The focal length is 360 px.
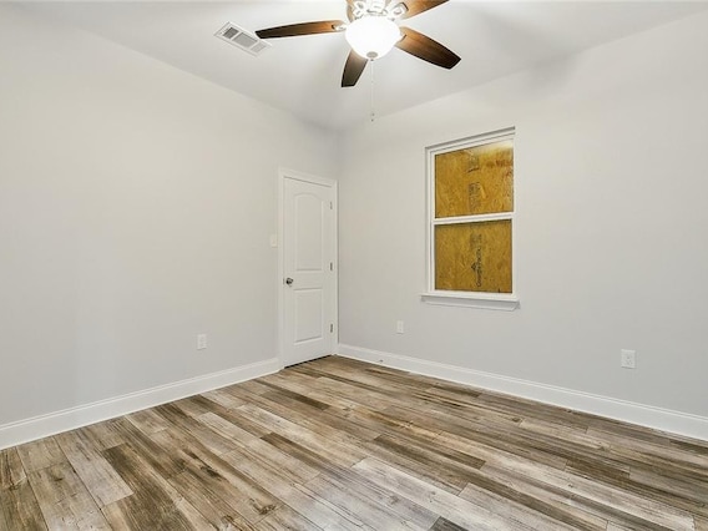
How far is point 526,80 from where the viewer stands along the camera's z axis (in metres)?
2.96

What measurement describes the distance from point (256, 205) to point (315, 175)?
90cm

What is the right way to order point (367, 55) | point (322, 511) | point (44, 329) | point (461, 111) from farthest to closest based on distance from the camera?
point (461, 111) → point (44, 329) → point (367, 55) → point (322, 511)

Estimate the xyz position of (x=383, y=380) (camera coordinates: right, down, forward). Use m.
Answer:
(0.27, 1.09, 3.38)

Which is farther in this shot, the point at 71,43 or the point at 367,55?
the point at 71,43

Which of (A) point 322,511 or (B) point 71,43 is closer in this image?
(A) point 322,511

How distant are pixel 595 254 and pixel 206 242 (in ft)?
10.2

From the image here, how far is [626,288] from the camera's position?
8.33 feet

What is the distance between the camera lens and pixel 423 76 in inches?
120

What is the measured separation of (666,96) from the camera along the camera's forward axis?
240cm

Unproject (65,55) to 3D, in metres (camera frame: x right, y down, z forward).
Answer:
(-1.95, -1.42, 2.41)

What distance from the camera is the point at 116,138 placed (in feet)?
8.67

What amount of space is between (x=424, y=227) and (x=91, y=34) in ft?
9.96

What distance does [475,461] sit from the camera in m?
2.01

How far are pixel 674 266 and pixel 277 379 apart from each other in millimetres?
3226

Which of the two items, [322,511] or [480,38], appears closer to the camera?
[322,511]

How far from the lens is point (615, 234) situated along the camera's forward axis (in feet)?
8.45

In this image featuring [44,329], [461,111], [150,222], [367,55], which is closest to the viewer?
[367,55]

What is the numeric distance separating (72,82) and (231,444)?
2636 millimetres

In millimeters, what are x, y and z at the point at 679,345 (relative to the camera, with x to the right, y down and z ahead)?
(2131, 526, 2363)

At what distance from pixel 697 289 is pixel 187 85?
13.2ft

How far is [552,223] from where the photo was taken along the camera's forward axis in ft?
9.34

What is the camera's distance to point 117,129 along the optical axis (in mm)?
2645
